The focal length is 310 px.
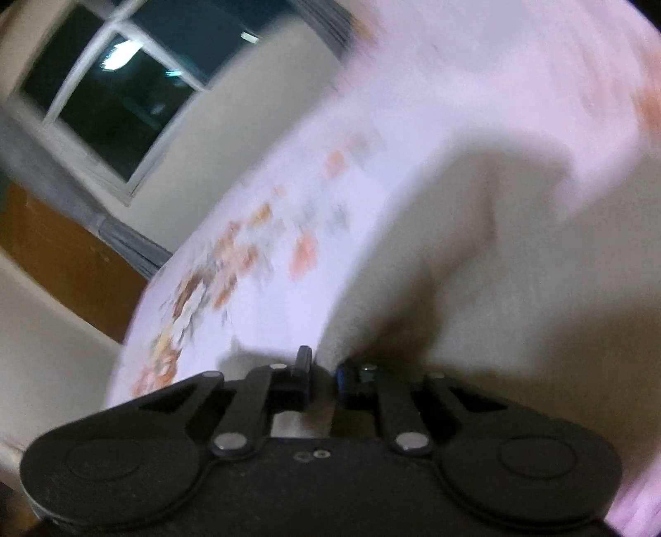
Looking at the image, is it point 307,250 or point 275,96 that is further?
point 275,96

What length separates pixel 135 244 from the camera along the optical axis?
5.758 feet

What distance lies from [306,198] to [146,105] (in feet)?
5.884

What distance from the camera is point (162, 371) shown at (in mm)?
521

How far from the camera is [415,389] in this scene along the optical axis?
84 mm

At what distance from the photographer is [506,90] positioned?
10.38 inches

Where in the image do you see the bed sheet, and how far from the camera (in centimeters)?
[269, 269], 42.3 centimeters

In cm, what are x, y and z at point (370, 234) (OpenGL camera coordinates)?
(4.6, 4.6, -30.2)

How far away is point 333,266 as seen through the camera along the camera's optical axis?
319 millimetres

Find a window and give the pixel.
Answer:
[115, 91]

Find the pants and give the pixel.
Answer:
[495,269]

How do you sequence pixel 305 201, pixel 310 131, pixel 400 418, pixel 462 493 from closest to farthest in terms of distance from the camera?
pixel 462 493 < pixel 400 418 < pixel 305 201 < pixel 310 131

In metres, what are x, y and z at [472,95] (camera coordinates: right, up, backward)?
(0.189, 0.235, -0.305)

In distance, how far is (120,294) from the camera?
6.799ft

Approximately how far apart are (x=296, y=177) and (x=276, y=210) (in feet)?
0.294

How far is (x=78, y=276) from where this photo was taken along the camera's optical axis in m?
1.896

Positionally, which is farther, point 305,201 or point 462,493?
point 305,201

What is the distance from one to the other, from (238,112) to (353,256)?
5.600 feet

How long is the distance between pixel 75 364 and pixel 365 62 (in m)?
2.819

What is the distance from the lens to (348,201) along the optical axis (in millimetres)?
369
